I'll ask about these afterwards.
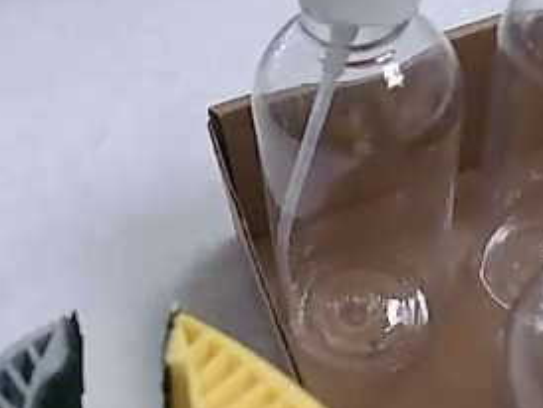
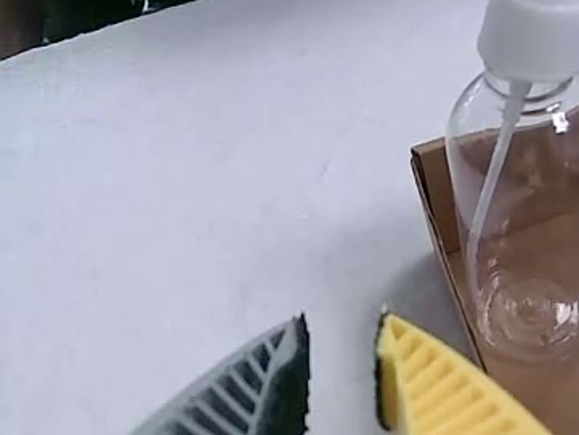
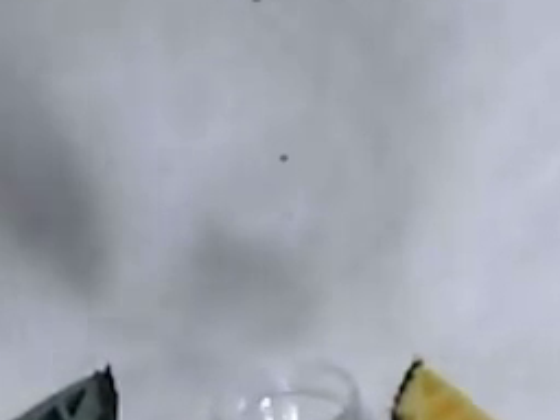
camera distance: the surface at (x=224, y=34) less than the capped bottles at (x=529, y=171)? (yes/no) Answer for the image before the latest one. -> No.
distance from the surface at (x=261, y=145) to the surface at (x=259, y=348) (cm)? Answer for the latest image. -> 2.9
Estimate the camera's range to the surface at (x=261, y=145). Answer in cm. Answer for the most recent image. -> 13.1
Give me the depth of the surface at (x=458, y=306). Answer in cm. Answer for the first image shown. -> 24.5
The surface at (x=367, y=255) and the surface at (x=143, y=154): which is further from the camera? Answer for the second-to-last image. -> surface at (x=143, y=154)
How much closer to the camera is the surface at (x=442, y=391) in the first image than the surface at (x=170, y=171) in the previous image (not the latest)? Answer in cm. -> 9.7
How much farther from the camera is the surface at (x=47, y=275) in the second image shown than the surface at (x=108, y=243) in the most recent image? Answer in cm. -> 17.6
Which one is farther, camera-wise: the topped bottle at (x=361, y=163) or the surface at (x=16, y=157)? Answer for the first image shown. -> surface at (x=16, y=157)
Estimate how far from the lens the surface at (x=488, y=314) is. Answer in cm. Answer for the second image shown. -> 21.1
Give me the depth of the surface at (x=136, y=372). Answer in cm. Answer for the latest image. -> 13.7
